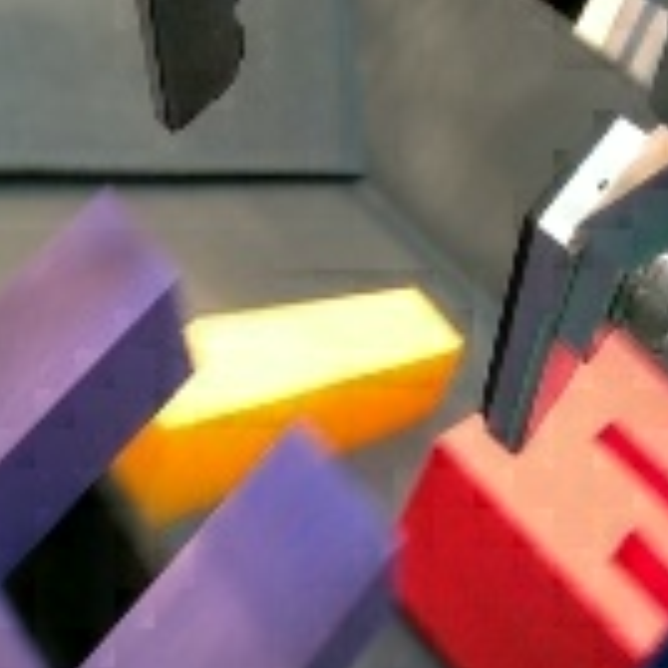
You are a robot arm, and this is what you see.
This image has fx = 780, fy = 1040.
Q: I'm trying to figure out how much farther back the spot at pixel (396, 281) is than the spot at pixel (436, 640). Any idea?
A: Approximately 9.2 inches
Q: Tell which is farther away: the spot at pixel (406, 351) or the spot at pixel (510, 590).
A: The spot at pixel (406, 351)
Q: Please report the distance between the lens and the spot at pixel (416, 107).
A: Approximately 24.0 inches
Q: I want to know how far the spot at pixel (231, 635) is from the spot at pixel (436, 640).
A: Approximately 6.2 inches
Q: Straight-line distance, the spot at pixel (416, 107) to the spot at pixel (396, 281)?
A: Approximately 5.5 inches
Q: Compute the depth of the spot at pixel (505, 27) in camera coordinates.
A: Approximately 22.9 inches
Q: How much distance lies between the spot at pixel (505, 27) and the spot at pixel (406, 351), point to point?
A: Approximately 11.6 inches
